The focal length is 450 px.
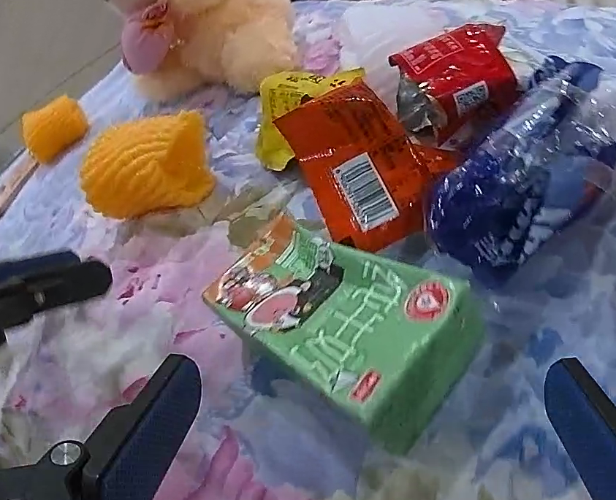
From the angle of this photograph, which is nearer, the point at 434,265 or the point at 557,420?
the point at 557,420

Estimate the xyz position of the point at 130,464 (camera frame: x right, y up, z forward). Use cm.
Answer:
(-3.7, -4.3, 7.8)

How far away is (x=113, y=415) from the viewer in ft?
0.286

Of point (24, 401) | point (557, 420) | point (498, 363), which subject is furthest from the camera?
point (24, 401)

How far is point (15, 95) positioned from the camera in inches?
51.90

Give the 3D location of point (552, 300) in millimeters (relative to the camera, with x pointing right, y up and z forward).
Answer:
(82, -18, 135)

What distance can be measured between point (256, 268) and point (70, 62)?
5.235 feet

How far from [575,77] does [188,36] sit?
0.973 ft

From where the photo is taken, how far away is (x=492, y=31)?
0.614ft

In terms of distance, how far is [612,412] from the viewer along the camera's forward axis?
0.240ft

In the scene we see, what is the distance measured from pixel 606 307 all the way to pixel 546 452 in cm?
5.4

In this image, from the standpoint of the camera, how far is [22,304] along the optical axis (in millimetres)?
155

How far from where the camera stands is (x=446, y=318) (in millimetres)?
114

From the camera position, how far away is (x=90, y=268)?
18.8 cm

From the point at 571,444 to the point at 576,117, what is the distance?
10.8 cm

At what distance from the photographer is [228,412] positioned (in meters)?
0.157

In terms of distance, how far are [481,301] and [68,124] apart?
0.472 metres

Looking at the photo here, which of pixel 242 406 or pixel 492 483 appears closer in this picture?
pixel 492 483

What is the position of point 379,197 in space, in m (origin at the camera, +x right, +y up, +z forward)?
(0.027, 0.020, 0.165)

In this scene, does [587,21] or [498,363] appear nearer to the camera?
[498,363]

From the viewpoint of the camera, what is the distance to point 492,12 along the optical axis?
29.2 cm

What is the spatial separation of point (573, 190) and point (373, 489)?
108mm

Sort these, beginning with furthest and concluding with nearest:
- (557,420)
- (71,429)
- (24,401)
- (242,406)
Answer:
(24,401)
(71,429)
(242,406)
(557,420)
